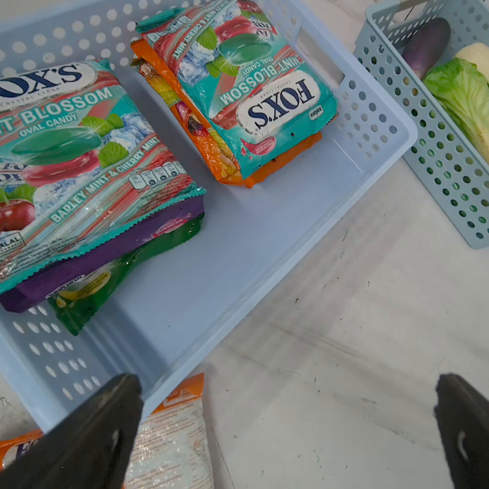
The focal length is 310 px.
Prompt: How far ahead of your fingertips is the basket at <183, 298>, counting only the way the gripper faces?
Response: 14.3 cm

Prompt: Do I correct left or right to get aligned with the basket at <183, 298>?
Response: Left

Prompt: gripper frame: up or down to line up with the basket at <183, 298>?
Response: Down

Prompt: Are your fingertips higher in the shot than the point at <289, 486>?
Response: Yes

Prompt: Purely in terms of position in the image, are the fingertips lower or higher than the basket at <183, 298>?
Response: Lower

